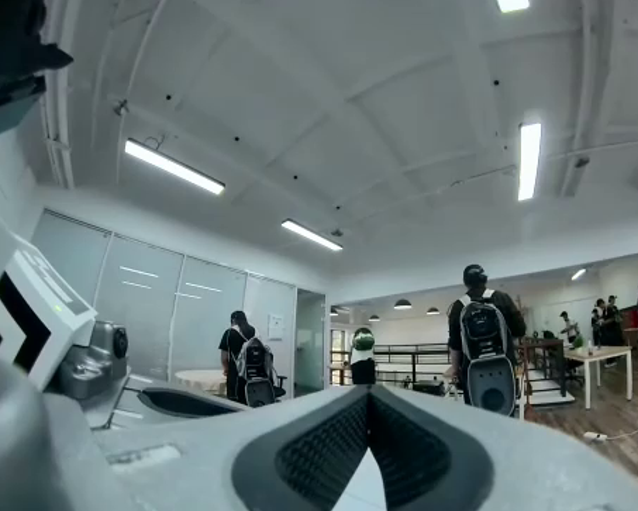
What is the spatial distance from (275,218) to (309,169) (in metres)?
1.414

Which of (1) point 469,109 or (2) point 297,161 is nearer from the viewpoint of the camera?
(1) point 469,109

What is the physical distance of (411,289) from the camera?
371.5cm

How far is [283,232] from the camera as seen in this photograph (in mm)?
4499

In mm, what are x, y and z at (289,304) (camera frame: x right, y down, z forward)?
(-604, 968, 4223)

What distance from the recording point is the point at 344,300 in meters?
4.773

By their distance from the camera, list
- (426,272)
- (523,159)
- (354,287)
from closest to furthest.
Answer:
(523,159)
(426,272)
(354,287)

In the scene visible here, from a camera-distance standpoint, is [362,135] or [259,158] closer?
[362,135]

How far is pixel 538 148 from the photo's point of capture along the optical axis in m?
1.178

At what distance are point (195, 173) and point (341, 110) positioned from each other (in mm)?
1747

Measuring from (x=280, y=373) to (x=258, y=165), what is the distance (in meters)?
3.524

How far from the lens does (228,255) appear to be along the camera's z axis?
3619 millimetres

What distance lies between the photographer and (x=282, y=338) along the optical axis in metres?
3.904

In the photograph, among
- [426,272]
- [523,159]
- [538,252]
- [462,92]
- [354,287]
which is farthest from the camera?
[354,287]

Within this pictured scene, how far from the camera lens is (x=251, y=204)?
12.957 ft

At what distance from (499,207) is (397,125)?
7.987 feet

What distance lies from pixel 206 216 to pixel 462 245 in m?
4.431

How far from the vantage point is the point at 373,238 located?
15.453 ft

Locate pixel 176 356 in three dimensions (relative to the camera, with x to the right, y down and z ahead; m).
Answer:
(-2.024, 1.314, 2.604)

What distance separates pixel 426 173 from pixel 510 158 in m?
1.288

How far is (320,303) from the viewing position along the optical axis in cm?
483.5

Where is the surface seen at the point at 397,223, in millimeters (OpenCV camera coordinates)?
(1626, -709, 4254)

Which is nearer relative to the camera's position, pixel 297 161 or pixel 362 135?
pixel 362 135
